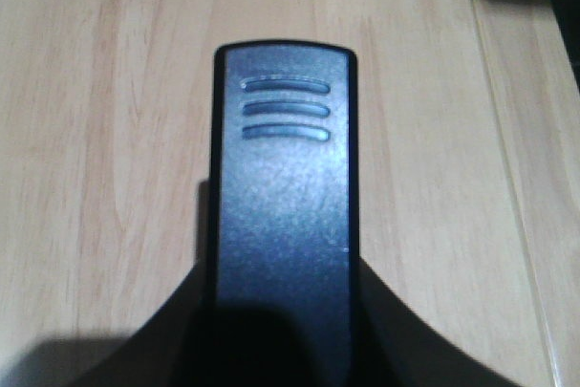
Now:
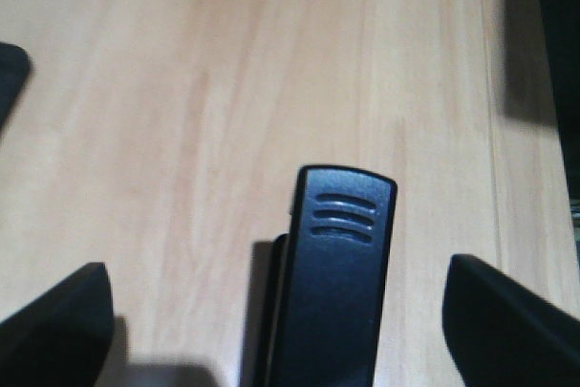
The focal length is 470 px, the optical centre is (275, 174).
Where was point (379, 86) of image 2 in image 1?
out of view
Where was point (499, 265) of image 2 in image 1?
[507, 175]
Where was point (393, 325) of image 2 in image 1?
[388, 267]
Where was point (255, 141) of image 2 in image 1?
[186, 68]
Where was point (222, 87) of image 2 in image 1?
[136, 8]
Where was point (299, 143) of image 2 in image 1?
hidden
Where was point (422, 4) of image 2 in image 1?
out of view
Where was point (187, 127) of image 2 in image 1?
[96, 61]
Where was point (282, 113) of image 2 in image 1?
[216, 29]
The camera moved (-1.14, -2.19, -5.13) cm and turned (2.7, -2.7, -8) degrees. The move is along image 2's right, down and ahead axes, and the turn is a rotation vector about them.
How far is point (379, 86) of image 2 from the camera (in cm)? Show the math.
Same point in image 1: out of view, so can't triangulate
Depth ≈ 27.2 cm
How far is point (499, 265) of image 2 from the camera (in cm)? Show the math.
Same point in image 1: (507, 175)
Lens distortion: small
With the camera's turn undone = (507, 175) rotated by (-2.7, 2.7, 8) degrees = (532, 232)
Disparity in x = 532 − 499 = 33 px
Pixels from centre = 532 − 275 = 257 px
Depth = (focal length × move right − pixels from centre × move ahead) / disparity = (470 × (-1.14) − 257 × (-5.13)) / 33 = (-535.8 − (-1318.41)) / 33 = 782.61 / 33 = 23.7 cm
